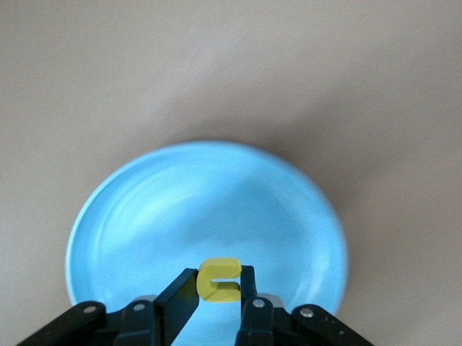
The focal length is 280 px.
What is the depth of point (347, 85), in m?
0.191
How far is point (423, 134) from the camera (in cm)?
20.1
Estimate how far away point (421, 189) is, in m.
0.211
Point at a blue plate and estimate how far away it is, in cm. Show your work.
Location: (190, 203)
Opposite edges: (74, 226), (340, 227)
Size in pixels = √((340 − 74)² + (227 − 226)²) = 266 px
Real size ≈ 18.2 cm
Depth = focal length × real size / size in pixels = 280 × 18.2 / 266 = 19.2 cm
